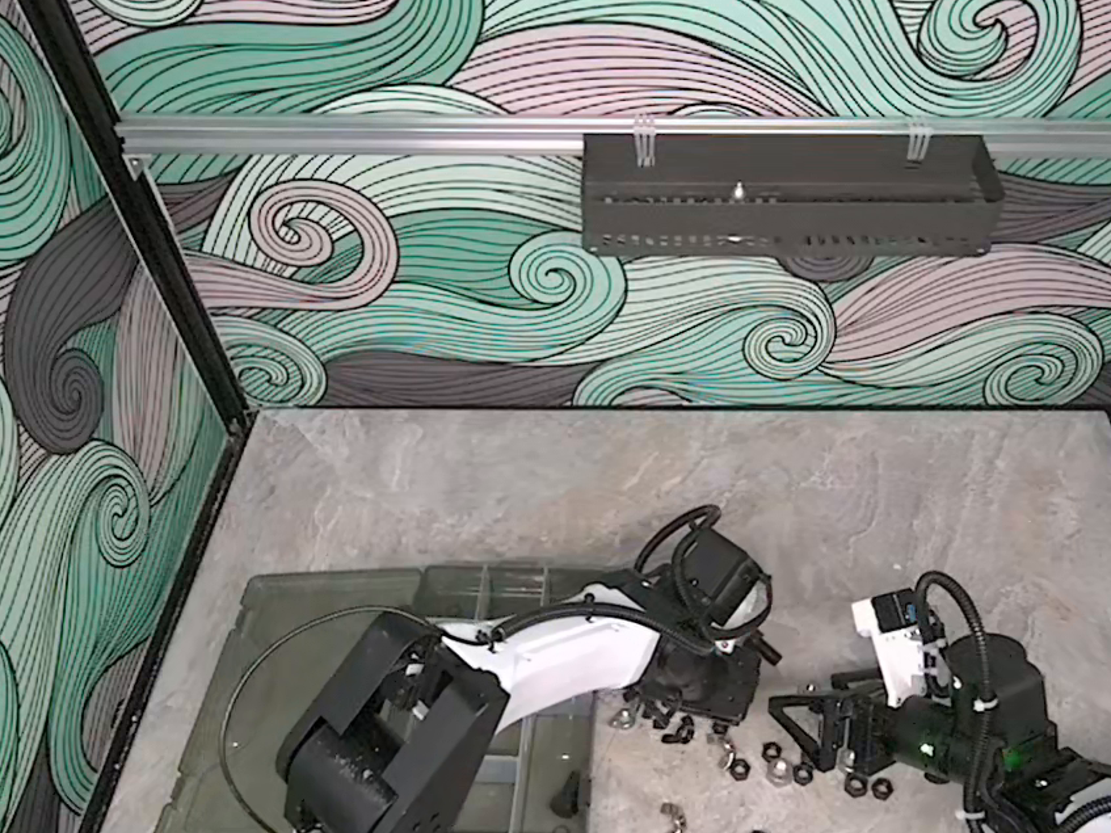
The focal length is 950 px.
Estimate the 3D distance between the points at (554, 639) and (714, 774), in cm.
39.1
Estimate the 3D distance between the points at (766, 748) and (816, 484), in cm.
35.8
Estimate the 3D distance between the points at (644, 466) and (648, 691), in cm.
37.5
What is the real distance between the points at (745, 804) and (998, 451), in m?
0.573
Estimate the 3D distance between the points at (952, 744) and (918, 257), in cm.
60.1
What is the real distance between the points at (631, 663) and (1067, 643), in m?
0.578
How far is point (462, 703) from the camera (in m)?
0.511
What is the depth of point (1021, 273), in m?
1.120
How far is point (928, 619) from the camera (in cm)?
76.1
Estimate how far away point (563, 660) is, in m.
0.598
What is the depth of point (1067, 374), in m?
1.245
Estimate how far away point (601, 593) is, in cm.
68.4
